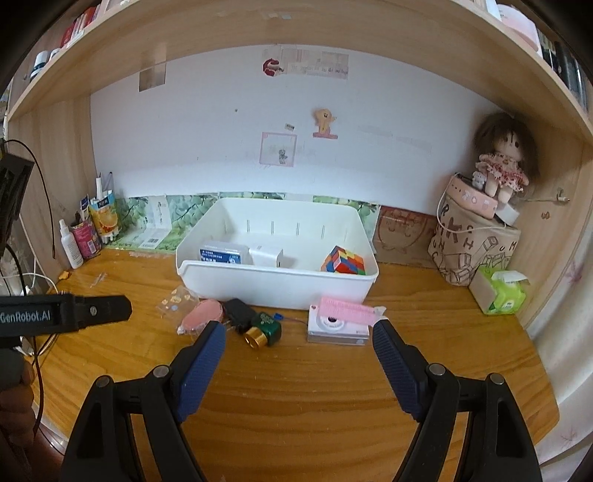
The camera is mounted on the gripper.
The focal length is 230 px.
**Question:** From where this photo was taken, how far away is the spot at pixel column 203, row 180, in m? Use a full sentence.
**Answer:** Seen from the camera, the spot at pixel column 203, row 180 lies at a depth of 0.473 m.

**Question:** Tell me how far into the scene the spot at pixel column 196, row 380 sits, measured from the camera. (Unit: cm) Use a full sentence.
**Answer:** From the lens, the spot at pixel column 196, row 380 is about 7.5 cm away.

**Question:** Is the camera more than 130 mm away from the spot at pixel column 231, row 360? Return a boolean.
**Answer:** True

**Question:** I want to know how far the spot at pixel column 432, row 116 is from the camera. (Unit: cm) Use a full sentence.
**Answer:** The spot at pixel column 432, row 116 has a depth from the camera of 35.8 cm.

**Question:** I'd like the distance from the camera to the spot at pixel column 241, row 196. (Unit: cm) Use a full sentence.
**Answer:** From where the picture was taken, the spot at pixel column 241, row 196 is about 49.8 cm away.

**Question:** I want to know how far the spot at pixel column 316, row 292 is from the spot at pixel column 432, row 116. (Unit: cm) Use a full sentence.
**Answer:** Taking depth into account, the spot at pixel column 316, row 292 and the spot at pixel column 432, row 116 are 44.6 cm apart.

